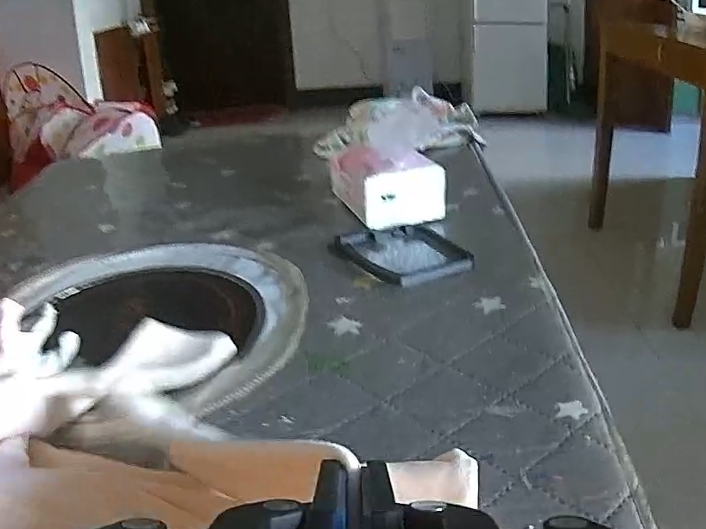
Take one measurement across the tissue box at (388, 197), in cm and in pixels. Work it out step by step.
Physical span ≈ 7.3 cm
Edge pixels: (388, 154), (388, 229)
Apparent span = 229 − 154 = 75 px
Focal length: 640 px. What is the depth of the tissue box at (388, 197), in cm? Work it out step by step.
Depth = focal length × physical span ÷ apparent span = 640 × 7.3 ÷ 75 = 62.3 cm
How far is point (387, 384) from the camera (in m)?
0.406
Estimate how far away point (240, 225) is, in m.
0.662
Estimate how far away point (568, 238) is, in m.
2.216
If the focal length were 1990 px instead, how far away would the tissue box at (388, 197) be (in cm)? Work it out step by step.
Depth = focal length × physical span ÷ apparent span = 1990 × 7.3 ÷ 75 = 193.7 cm
